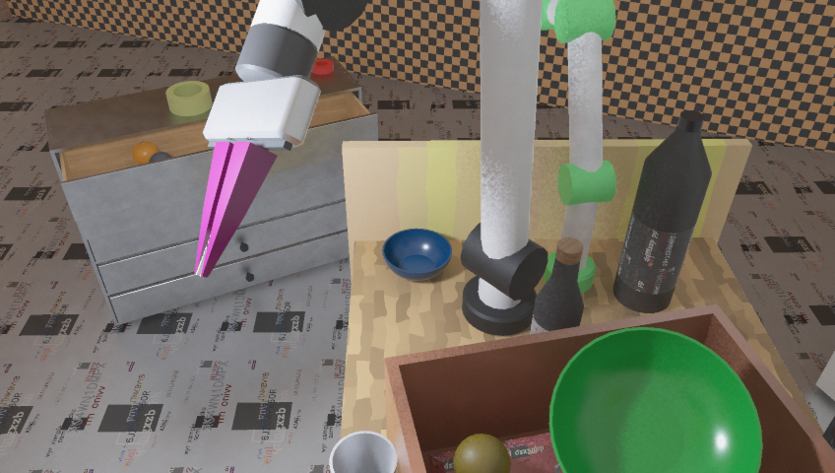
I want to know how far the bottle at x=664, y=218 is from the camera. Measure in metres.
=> 0.939 m
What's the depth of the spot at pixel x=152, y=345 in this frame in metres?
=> 2.054 m
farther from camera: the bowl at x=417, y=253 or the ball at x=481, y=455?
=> the bowl
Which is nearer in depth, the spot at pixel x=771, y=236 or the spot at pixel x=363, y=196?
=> the spot at pixel x=363, y=196
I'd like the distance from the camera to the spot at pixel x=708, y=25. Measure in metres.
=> 2.795 m
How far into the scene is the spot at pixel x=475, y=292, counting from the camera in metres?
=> 1.030 m
